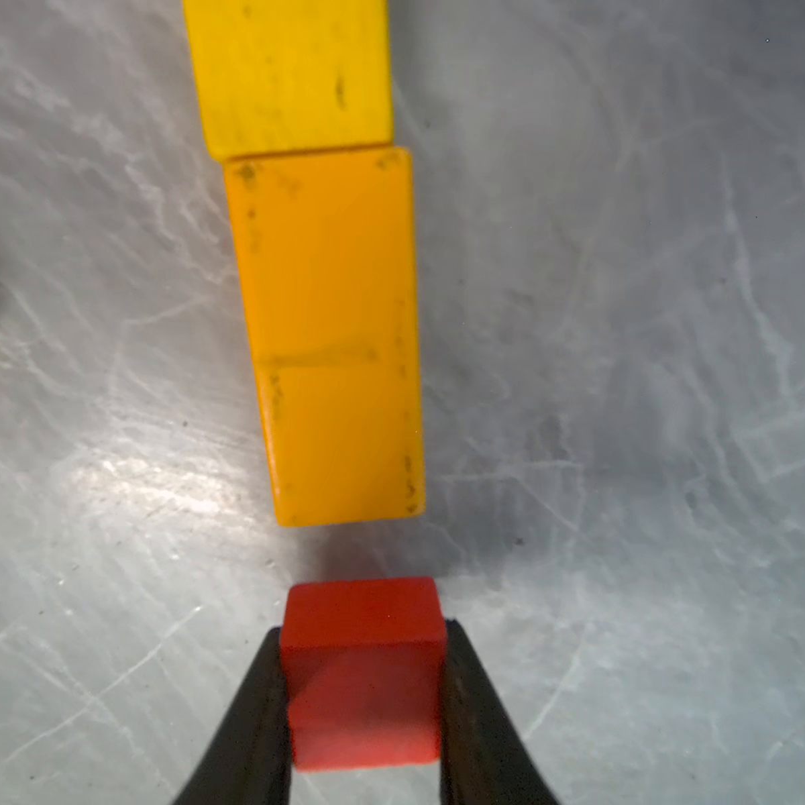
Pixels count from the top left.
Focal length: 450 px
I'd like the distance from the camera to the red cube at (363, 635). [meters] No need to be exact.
Around 0.08 meters.
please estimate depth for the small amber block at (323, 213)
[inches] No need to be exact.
Around 3 inches.
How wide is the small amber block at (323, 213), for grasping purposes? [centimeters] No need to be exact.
Around 3 centimeters.
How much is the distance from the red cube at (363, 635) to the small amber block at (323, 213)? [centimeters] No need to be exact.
Around 7 centimeters.
